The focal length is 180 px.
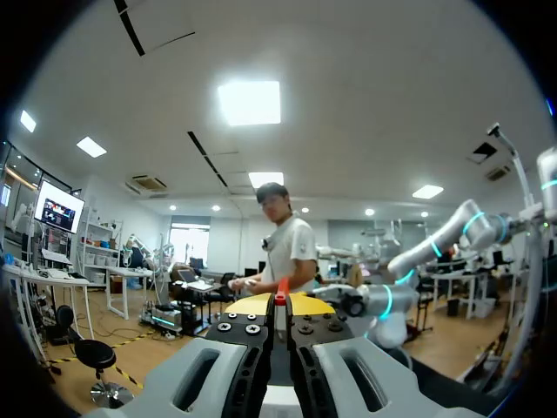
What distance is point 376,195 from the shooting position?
13.223 feet

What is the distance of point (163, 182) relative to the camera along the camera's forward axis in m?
3.276

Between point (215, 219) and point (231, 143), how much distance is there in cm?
351.2

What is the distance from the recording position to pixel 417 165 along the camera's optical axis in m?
2.565

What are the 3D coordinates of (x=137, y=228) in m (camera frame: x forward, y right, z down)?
(4.010, -4.103, 0.377)

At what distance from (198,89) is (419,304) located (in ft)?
12.899

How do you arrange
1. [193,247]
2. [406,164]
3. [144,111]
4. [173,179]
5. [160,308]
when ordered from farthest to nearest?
[193,247], [173,179], [406,164], [160,308], [144,111]

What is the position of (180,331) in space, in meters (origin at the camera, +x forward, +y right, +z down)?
(1.877, -1.400, 1.595)

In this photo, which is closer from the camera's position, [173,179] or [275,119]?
[275,119]

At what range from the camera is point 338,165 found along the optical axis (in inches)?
112.50

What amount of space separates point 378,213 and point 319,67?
4.645 meters

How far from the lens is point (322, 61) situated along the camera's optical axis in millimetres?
1140

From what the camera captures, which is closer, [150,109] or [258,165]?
[150,109]

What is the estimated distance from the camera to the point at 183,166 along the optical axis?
9.115 feet

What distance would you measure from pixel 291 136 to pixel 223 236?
153.31 inches

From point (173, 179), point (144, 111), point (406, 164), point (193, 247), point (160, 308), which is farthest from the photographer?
point (193, 247)

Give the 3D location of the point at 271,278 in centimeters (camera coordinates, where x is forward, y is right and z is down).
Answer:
(102.3, -6.6, 36.4)

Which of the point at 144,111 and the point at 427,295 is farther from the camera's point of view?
the point at 427,295

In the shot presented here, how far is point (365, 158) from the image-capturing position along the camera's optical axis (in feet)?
8.610

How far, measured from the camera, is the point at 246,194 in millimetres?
4126

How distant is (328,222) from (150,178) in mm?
4783

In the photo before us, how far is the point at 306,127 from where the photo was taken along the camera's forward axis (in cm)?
204.3

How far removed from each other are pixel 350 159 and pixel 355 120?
0.888 metres
